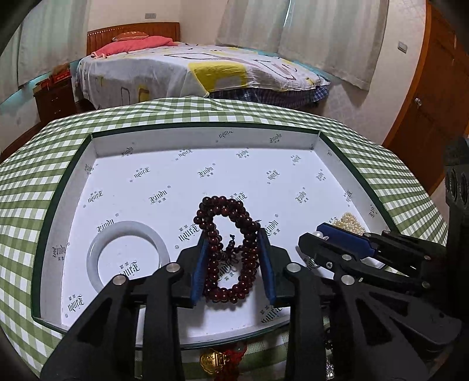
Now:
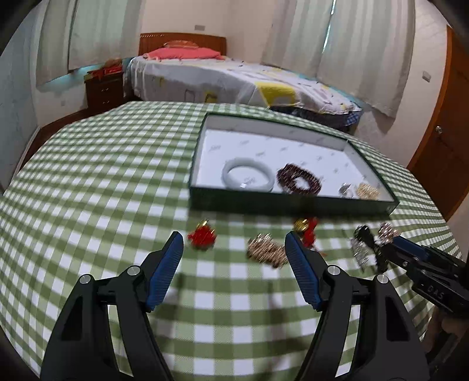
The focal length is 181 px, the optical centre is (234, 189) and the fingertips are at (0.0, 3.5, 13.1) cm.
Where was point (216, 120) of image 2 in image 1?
[105, 142]
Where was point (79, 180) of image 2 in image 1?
out of view
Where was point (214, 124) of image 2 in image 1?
[102, 150]
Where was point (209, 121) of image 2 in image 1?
[95, 146]
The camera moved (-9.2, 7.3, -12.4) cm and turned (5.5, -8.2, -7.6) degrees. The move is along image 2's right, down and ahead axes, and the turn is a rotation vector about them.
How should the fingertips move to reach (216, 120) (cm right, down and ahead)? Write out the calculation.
Same point in image 1: (105, 142)
Lens distortion: too large to triangulate
Depth ≈ 32.9 cm
Right of the camera ≈ -3.5 cm
Down from the camera ≈ -13.2 cm
Offset = (right, down, depth) - fingertips = (-3.5, -13.2, 32.9) - (0.0, 3.5, 13.1) = (-3.5, -16.7, 19.8) cm
If I closed now, would that point be between the fingertips? no
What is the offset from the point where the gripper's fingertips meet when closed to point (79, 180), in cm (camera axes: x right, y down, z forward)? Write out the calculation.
Same point in image 1: out of view, so can't triangulate
Depth ≈ 18.8 cm
Right of the camera ≈ -22.3 cm
Down from the camera ≈ -1.3 cm
Offset = (right, down, depth) - fingertips = (-22.3, -1.3, 18.8) - (0.0, 3.5, 13.1) = (-22.3, -4.8, 5.7) cm
If I closed now, would that point be between the fingertips? no
